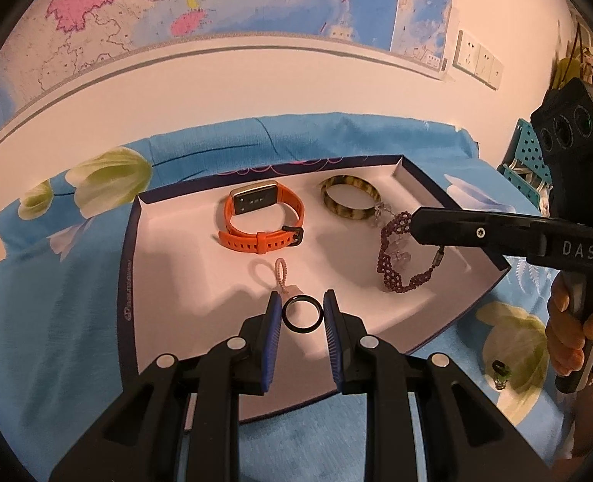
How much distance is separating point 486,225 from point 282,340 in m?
0.132

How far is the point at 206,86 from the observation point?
0.698 ft

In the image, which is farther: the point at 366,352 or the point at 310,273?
the point at 310,273

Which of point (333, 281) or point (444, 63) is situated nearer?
point (333, 281)

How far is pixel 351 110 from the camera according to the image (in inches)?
12.12

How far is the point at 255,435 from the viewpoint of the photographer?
9.6cm

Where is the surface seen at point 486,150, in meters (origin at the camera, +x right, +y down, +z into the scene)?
(0.603, -0.288, 0.530)

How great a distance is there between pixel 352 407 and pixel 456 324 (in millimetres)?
106

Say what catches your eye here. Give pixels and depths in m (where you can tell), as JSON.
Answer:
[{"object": "cream wall", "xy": [260, 90], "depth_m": 0.243}, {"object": "teal perforated plastic rack", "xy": [525, 159]}]

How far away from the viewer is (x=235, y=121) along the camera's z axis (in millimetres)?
254

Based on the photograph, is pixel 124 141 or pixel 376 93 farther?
pixel 376 93

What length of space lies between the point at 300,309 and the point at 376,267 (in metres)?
0.071

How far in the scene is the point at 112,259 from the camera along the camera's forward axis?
6.16 inches

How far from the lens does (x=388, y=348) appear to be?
0.073 metres

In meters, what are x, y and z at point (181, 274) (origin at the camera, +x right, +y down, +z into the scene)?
(-0.085, 0.025, 0.159)

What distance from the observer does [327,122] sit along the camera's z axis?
0.958 ft

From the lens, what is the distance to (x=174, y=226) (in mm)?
188

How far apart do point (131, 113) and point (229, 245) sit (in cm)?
20.4
